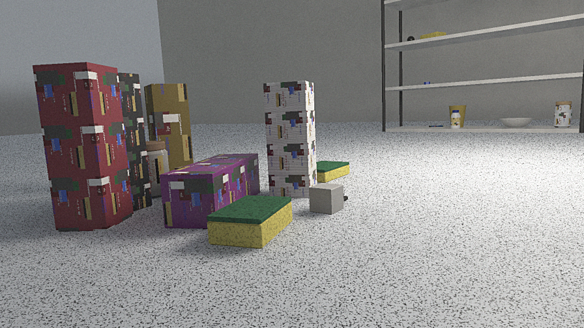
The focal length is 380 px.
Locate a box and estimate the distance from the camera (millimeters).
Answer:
[207,188], 483 millimeters

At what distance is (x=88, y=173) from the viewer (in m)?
0.495

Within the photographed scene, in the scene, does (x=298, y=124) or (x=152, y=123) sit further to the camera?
(x=152, y=123)

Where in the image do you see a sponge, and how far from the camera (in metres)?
(249,221), 0.410 metres

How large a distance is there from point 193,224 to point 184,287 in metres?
0.171

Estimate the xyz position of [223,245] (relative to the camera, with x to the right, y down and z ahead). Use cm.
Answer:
(-7.8, 9.3, 42.8)

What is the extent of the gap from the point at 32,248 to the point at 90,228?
0.235ft

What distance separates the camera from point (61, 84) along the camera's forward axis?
1.573 feet

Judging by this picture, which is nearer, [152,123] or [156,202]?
[156,202]

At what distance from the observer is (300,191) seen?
0.635 m

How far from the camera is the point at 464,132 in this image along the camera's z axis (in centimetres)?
180.1

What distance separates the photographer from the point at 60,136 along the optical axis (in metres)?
0.490

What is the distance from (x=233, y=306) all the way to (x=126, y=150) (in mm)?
383

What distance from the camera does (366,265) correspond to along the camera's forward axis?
359 millimetres

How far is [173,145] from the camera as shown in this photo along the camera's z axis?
765mm

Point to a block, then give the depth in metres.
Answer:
(326,198), 0.531 metres

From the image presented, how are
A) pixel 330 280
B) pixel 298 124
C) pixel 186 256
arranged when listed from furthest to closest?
pixel 298 124 → pixel 186 256 → pixel 330 280

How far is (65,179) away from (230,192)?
217 millimetres

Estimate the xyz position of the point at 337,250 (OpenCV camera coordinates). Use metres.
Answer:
(0.049, 0.092, 0.399)

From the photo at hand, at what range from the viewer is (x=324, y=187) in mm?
538
